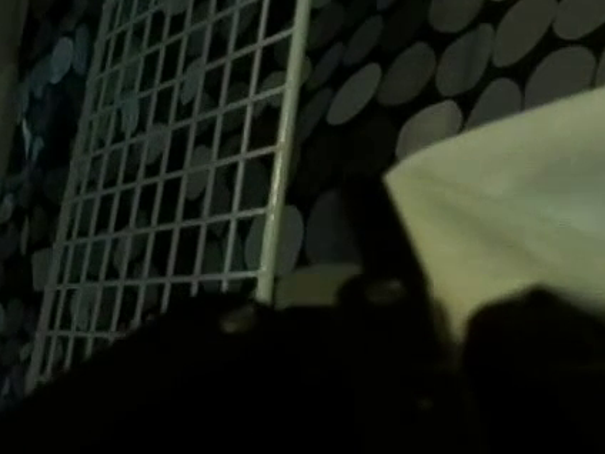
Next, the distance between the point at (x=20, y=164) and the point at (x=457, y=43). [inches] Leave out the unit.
28.7
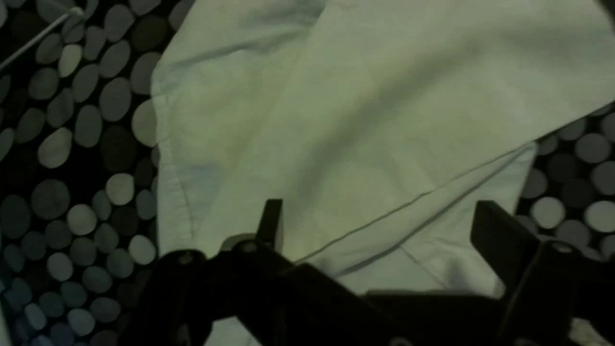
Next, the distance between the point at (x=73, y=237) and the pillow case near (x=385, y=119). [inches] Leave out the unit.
13.4
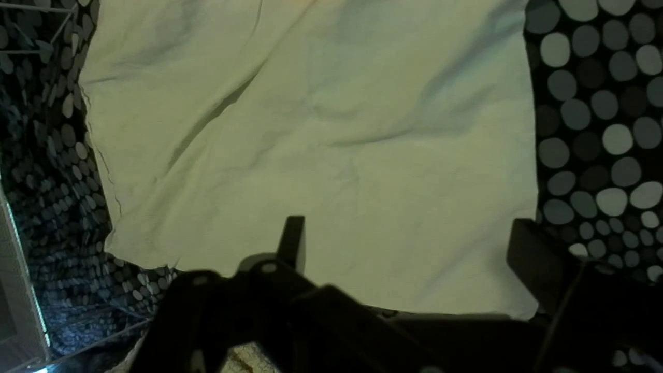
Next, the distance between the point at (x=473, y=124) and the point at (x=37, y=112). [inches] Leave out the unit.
39.2
